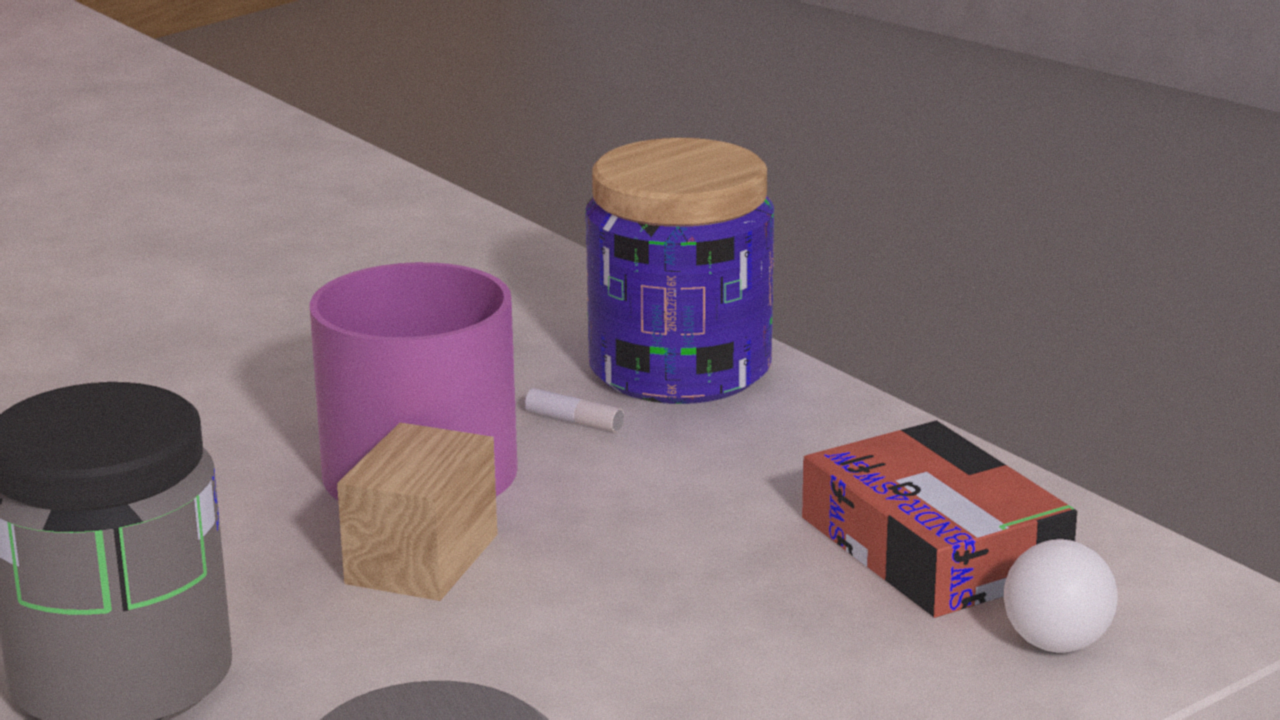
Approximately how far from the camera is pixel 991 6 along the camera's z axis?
3.896m

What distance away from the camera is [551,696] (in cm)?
81.5

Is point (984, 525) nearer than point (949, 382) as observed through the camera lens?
Yes

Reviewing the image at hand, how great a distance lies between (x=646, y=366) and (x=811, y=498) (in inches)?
5.04

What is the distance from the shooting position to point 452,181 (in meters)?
3.343

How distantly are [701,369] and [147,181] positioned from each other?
1.389 feet

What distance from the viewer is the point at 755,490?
3.130 ft

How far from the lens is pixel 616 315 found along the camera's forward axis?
1017mm

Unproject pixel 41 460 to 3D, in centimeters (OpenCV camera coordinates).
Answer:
(-19.4, 3.3, 76.1)

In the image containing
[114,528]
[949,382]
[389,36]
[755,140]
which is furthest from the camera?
[389,36]

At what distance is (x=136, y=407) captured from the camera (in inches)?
31.37

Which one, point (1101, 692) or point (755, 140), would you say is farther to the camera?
point (755, 140)

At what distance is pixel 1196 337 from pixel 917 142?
0.767 metres

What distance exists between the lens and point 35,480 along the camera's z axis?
2.480 feet

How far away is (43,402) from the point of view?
31.54 inches

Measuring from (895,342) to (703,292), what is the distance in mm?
1831

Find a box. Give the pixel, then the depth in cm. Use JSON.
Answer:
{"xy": [931, 513], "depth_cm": 87.3}

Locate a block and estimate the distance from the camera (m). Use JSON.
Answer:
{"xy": [418, 511], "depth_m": 0.862}

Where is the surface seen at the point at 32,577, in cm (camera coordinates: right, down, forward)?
(-19.9, 7.1, 76.9)
